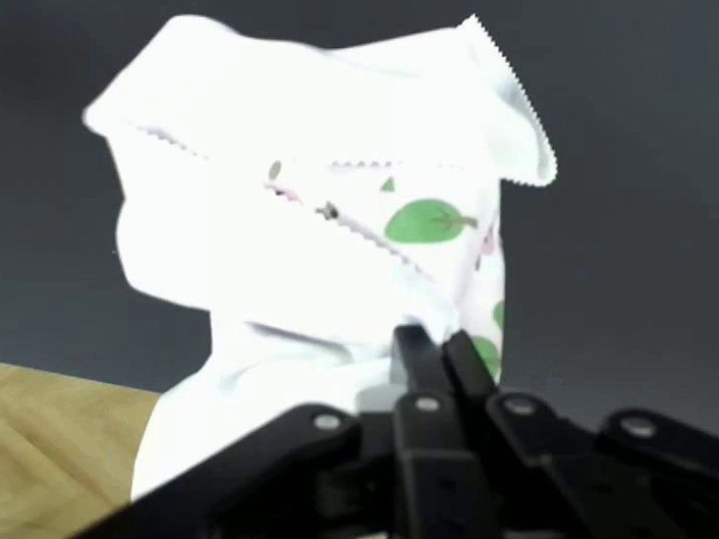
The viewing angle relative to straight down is 33°.
